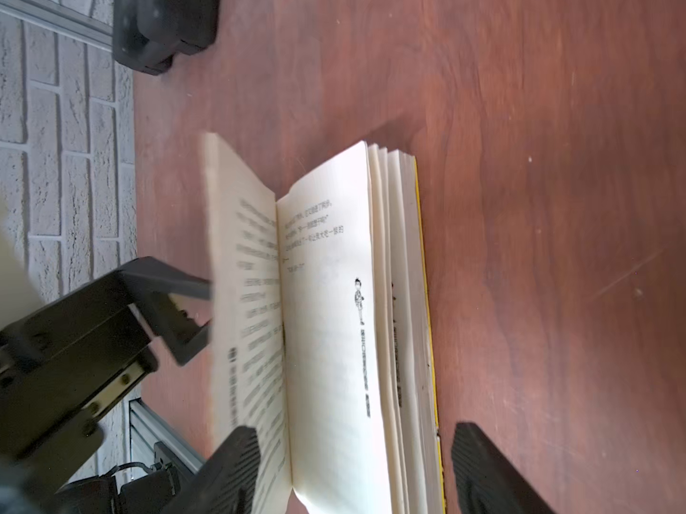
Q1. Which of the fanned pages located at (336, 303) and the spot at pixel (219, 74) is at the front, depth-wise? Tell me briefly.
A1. It's the fanned pages located at (336, 303).

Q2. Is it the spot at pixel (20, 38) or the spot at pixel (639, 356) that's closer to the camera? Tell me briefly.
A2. Going with the spot at pixel (639, 356).

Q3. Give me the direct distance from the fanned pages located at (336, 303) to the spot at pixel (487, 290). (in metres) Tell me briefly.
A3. That's roughly 0.077 m.

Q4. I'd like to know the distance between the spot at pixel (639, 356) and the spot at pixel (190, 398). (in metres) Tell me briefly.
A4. Around 0.485 m.

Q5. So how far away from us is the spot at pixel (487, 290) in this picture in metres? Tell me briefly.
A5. Estimated at 0.150 m.

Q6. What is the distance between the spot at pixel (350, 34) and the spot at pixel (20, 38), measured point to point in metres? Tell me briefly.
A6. I'd say 0.783 m.

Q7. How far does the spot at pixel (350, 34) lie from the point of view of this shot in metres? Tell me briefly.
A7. 0.219 m or so.

